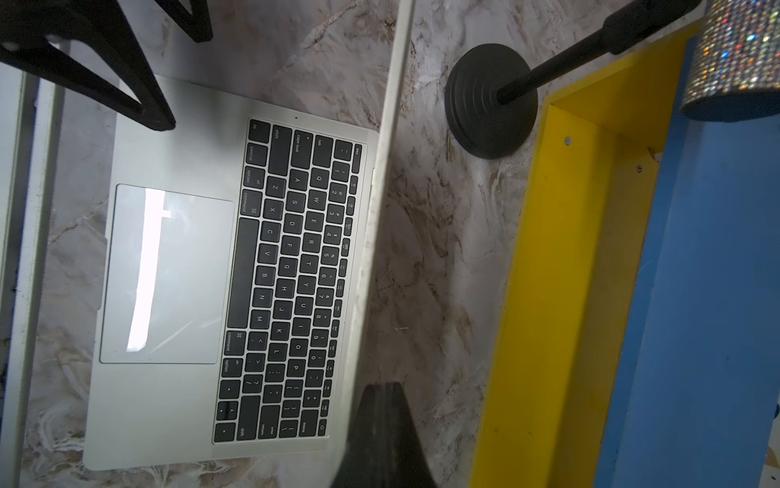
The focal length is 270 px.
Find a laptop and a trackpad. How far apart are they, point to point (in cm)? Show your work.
Laptop: pixel (245, 199), depth ≈ 24.7 cm
Trackpad: pixel (169, 260), depth ≈ 23.5 cm
Offset in the image plane ≈ 7.8 cm
Depth offset = 24.7 − 23.5 = 1.2 cm
Straight-line distance = √(offset in the image plane² + depth offset²) = √(7.8² + 1.2²) = 7.9 cm
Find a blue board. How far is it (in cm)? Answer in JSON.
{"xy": [697, 380], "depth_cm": 22.1}
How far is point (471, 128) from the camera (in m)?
0.291
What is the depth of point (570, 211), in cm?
34.5
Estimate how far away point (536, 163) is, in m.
0.329
